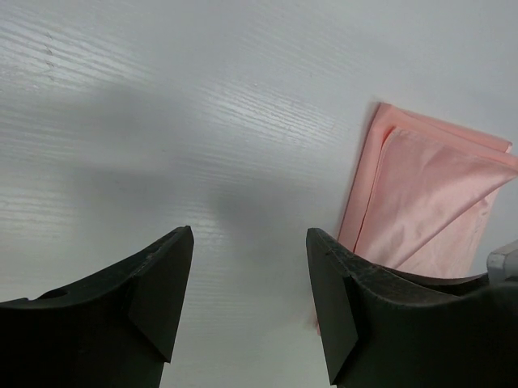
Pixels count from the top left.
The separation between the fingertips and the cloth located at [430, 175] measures 11 in.
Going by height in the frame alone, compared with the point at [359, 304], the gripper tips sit higher.
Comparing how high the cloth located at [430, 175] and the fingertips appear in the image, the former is higher.
